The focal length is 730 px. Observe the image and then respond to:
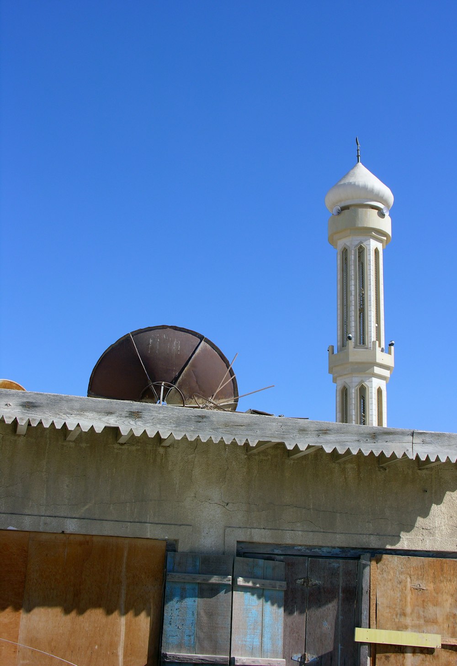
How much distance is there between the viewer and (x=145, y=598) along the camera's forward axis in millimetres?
6699

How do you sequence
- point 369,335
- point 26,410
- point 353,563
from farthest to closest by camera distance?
point 369,335 > point 353,563 > point 26,410

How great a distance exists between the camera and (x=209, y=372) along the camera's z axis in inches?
334

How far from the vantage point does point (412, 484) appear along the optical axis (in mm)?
7531

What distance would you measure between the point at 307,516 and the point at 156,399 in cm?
211

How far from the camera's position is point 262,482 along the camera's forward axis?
718 centimetres

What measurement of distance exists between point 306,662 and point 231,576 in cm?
112

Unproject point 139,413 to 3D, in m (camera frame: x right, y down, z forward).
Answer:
(-0.78, 0.70, 6.39)

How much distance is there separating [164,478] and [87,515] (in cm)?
78

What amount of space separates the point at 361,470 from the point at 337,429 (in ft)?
3.07

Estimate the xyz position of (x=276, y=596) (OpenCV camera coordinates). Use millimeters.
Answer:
(447, 2468, 6875)

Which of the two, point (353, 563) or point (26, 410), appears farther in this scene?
point (353, 563)

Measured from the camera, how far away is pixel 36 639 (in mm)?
6367

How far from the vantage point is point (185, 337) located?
864 cm

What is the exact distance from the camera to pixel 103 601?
21.6 feet

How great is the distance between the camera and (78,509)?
6680 mm

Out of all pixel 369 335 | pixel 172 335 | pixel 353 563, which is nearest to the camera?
pixel 353 563

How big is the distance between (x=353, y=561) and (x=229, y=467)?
155 cm

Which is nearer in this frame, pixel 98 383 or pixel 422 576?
pixel 422 576

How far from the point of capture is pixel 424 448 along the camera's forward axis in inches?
271

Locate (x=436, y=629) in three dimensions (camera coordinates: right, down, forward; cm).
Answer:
(200, 286, 706)

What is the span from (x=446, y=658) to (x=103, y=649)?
3.26 metres
